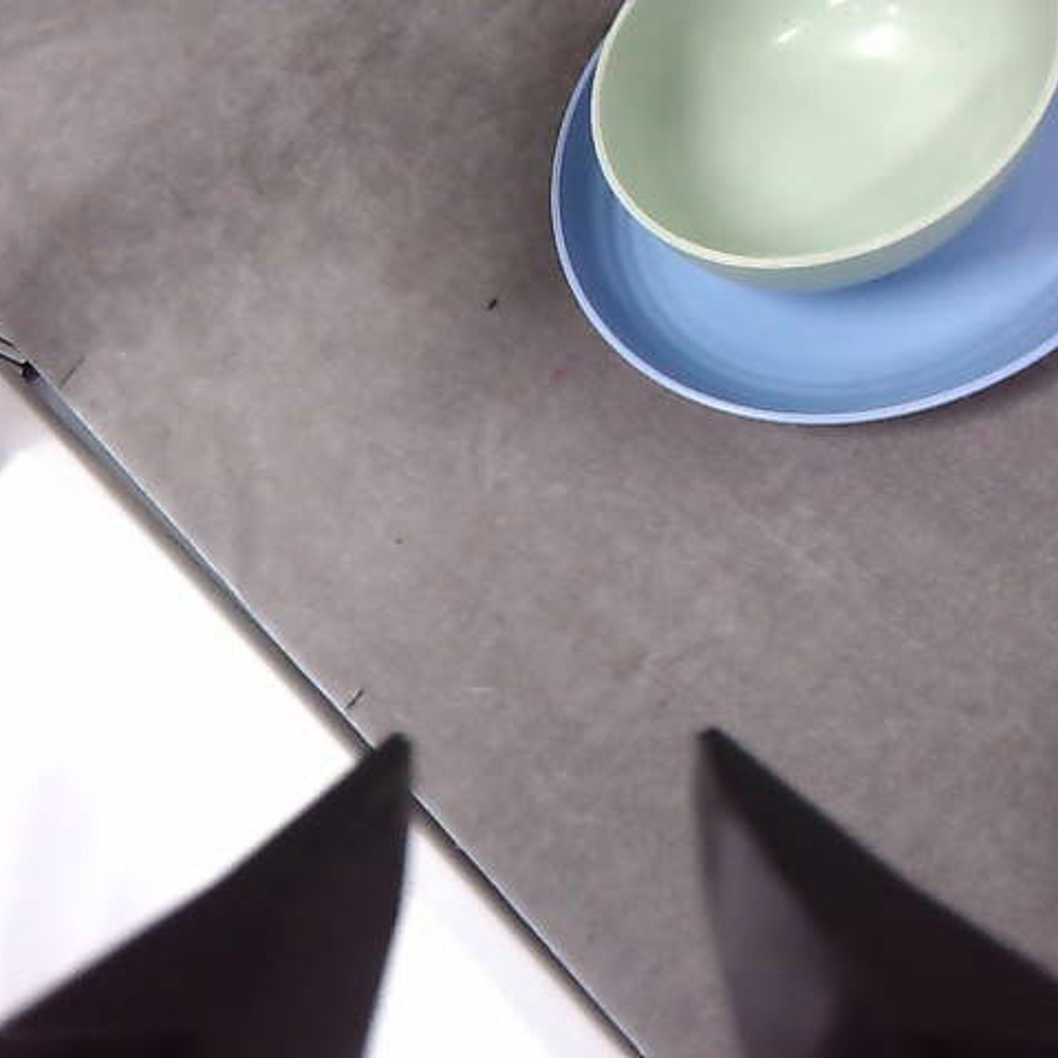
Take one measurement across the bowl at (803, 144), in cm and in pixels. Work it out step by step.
Actual size ≈ 12.7 cm
Edges: (596, 144), (1026, 144)
Apparent size = 1026 - 596 = 430 px
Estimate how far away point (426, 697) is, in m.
0.351
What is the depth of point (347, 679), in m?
0.364
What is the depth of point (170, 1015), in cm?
6.8
